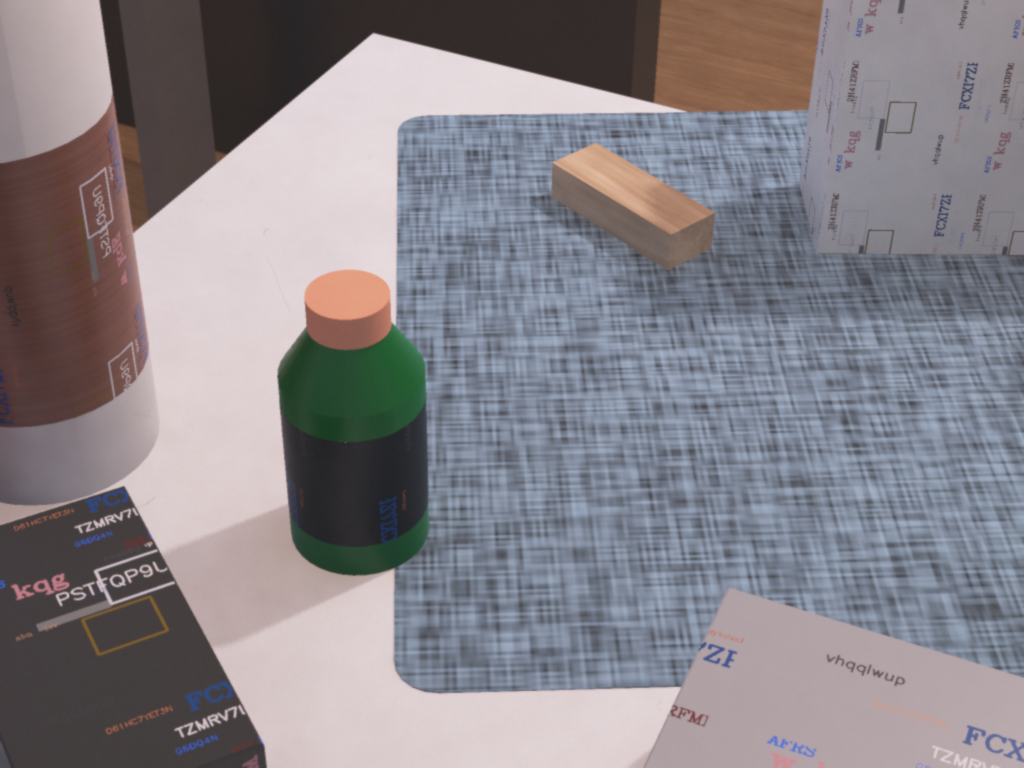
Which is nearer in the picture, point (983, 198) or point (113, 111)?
point (113, 111)

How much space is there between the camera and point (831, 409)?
0.744 m

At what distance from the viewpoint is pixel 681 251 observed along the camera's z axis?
2.699ft

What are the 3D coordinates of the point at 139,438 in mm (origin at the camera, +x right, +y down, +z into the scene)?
(-149, 22, 706)

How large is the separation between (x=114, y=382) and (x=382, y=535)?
12.2 cm

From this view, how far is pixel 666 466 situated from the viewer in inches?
28.13

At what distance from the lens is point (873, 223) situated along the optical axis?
824 millimetres

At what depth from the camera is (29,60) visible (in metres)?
0.582

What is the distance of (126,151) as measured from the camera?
2287 mm

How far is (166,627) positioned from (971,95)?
0.444 meters

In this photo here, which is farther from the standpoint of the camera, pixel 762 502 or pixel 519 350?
pixel 519 350

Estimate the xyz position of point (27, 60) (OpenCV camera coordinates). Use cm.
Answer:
(-16.0, -10.7, 58.1)

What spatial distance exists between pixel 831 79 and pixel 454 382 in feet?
0.732

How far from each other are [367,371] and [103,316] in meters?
0.113

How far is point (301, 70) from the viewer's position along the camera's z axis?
7.033ft

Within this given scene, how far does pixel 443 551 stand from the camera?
0.674m

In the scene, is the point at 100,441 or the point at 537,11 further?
the point at 537,11
